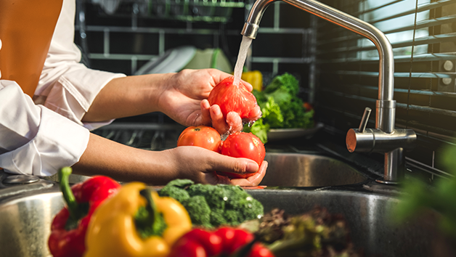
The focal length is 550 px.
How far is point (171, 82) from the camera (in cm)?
103.6
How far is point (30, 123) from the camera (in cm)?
77.3
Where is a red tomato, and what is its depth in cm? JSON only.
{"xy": [232, 98], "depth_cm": 90.0}
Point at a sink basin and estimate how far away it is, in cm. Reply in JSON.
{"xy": [308, 170], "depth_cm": 106.0}
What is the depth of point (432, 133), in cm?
85.1
